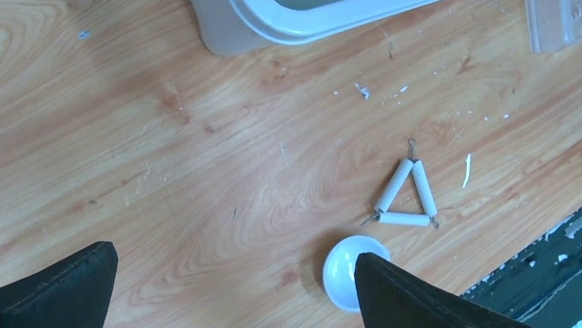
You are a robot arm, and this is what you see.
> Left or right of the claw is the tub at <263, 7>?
right
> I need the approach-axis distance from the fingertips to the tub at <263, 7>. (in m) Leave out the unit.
0.100
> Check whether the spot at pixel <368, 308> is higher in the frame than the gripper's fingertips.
no
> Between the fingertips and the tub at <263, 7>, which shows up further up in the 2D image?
the tub at <263, 7>
